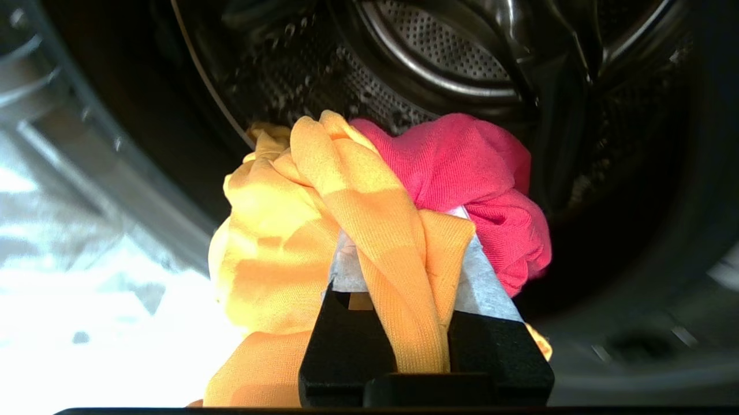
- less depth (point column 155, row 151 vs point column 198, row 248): point column 155, row 151
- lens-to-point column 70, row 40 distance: 30.3 cm
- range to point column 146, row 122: 37.0 cm
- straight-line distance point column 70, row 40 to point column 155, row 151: 11.4 cm
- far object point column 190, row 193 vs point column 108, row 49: point column 190, row 193
